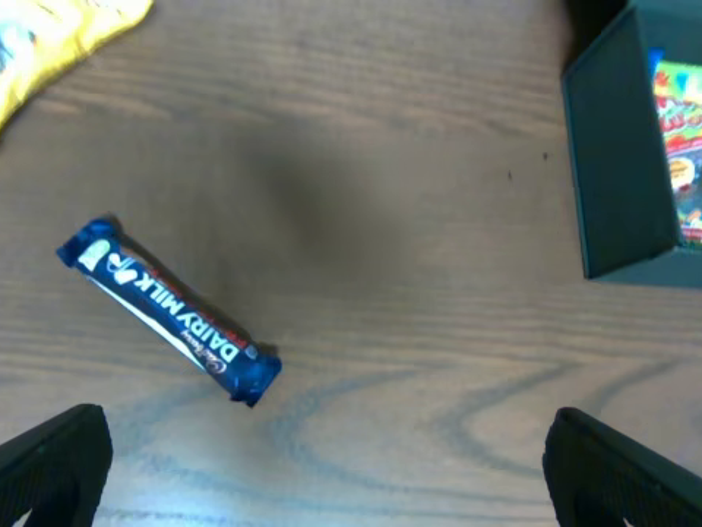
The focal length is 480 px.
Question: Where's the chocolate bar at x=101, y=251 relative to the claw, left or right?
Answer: left

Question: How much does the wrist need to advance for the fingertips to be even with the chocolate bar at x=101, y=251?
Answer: 18.2 cm from the fingertips.

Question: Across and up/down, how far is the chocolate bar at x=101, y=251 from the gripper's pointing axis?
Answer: The gripper should go 13.0 cm left and 4.3 cm down.

